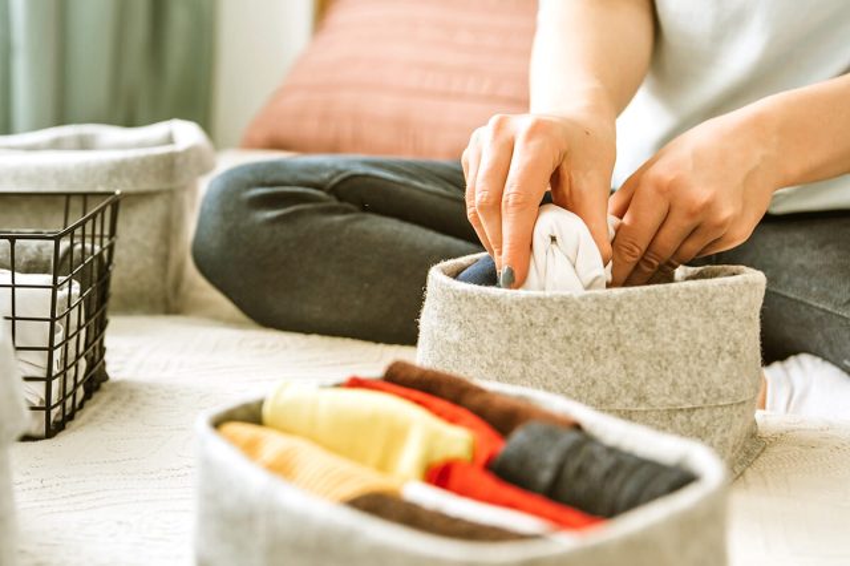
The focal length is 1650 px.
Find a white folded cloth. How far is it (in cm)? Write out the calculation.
Location: (566, 253)
Edges: (545, 205), (582, 290)
Size in the image = √((582 - 545)² + (290 - 205)²) = 93 px
True size ≈ 5.9 cm
Distance = focal length × true size / size in the image = 1650 × 5.9 / 93 = 104.7 cm
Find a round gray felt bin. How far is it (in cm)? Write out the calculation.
Location: (614, 348)
Edges: (420, 319), (760, 370)
Size in the image = √((760 - 420)² + (370 - 319)²) = 344 px
True size ≈ 21.0 cm
Distance = focal length × true size / size in the image = 1650 × 21.0 / 344 = 100.7 cm
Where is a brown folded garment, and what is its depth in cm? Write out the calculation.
Location: (473, 397)
Edges: (387, 368), (577, 425)
Size in the image = √((577 - 387)² + (425 - 368)²) = 198 px
True size ≈ 10.3 cm
Distance = focal length × true size / size in the image = 1650 × 10.3 / 198 = 85.8 cm
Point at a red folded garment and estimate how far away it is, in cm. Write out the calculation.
Location: (505, 494)
Edges: (429, 469), (598, 524)
Size in the image = √((598 - 429)² + (524 - 469)²) = 178 px
True size ≈ 8.3 cm
Distance = focal length × true size / size in the image = 1650 × 8.3 / 178 = 76.9 cm
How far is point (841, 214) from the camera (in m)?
1.432
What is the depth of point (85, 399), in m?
1.276
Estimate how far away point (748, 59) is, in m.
1.425
